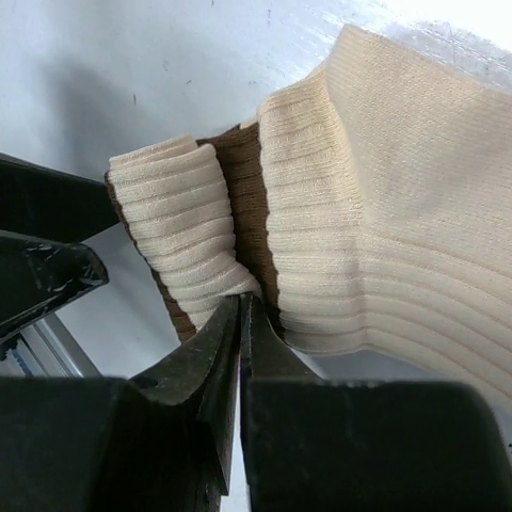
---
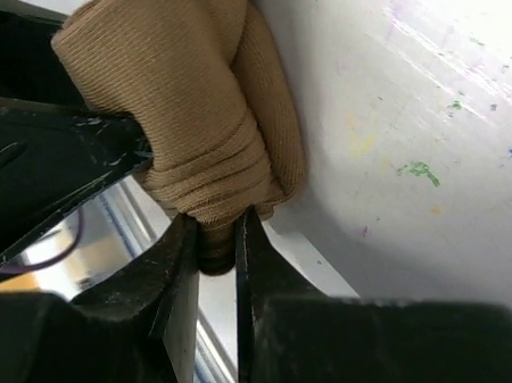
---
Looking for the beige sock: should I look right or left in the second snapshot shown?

left

